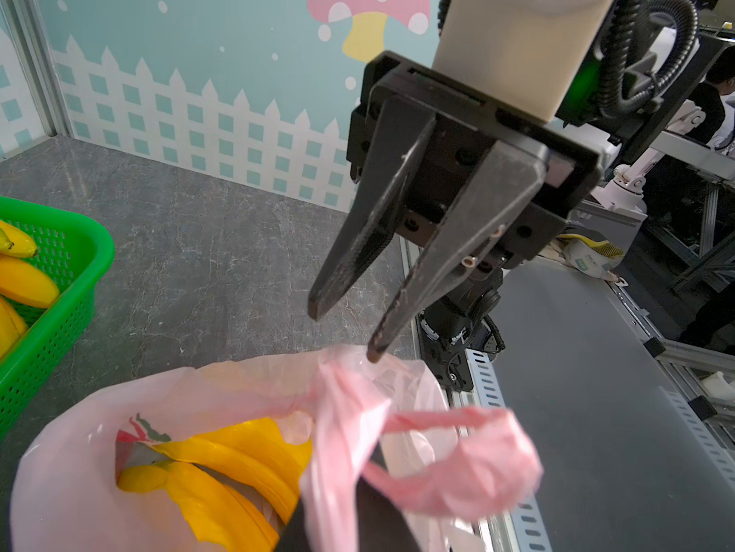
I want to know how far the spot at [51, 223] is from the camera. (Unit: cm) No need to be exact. 31
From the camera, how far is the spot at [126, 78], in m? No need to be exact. 0.55
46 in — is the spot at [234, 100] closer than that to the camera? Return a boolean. True
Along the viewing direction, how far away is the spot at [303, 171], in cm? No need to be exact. 67
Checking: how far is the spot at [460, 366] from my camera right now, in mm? 458
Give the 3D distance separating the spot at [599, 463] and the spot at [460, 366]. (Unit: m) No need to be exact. 0.20
